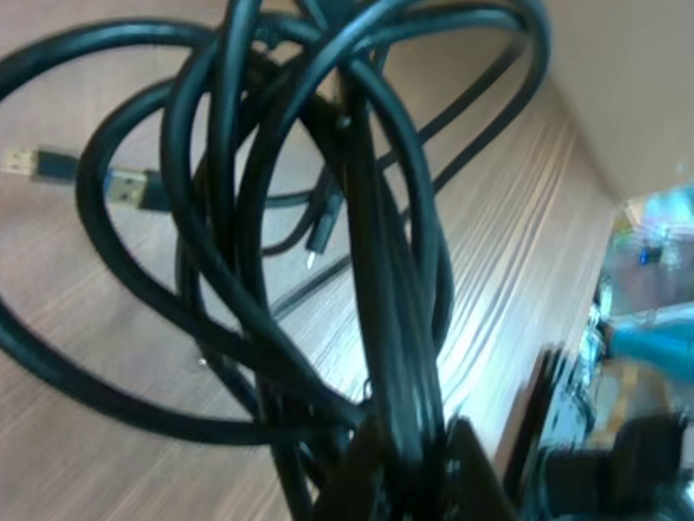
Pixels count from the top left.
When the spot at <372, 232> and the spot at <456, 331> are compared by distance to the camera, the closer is the spot at <372, 232>.
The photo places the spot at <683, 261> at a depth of 233.4 cm.
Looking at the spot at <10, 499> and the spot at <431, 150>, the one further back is the spot at <431, 150>.
